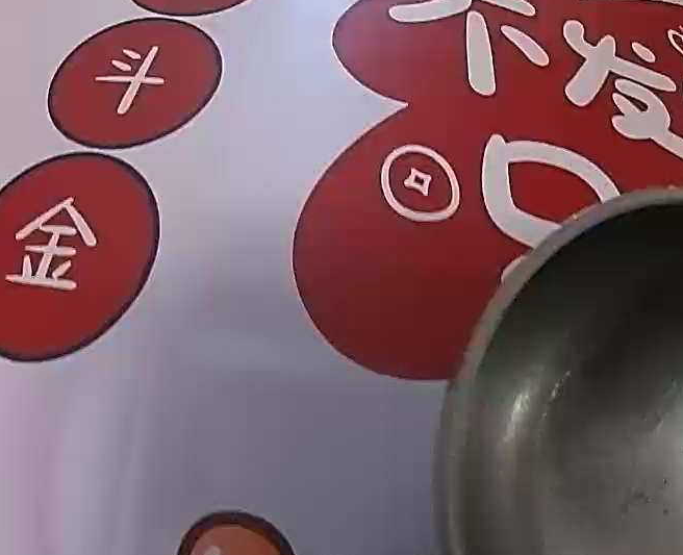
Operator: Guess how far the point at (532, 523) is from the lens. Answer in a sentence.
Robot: Measured from the camera, the point at (532, 523) is 11.8cm away.
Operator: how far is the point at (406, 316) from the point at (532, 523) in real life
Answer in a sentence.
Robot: distance from the point at (532, 523) to the point at (406, 316) is roughly 6.8cm
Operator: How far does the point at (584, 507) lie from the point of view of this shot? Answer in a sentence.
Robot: The range from the camera to the point at (584, 507) is 12.1cm.
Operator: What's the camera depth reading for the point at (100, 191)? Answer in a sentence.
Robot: The distance between the camera and the point at (100, 191) comes out to 17.1cm.
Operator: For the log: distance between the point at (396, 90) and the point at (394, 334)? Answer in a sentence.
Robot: Measured point to point, the point at (396, 90) and the point at (394, 334) are 9.4cm apart.
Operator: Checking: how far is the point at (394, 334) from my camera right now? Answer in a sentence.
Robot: From the look of it, the point at (394, 334) is 16.6cm from the camera.
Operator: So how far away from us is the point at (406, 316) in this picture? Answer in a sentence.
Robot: The z-distance from the camera to the point at (406, 316) is 16.9cm.
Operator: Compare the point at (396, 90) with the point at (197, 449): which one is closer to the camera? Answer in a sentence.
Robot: Of the point at (396, 90) and the point at (197, 449), nearest the camera position is the point at (197, 449).
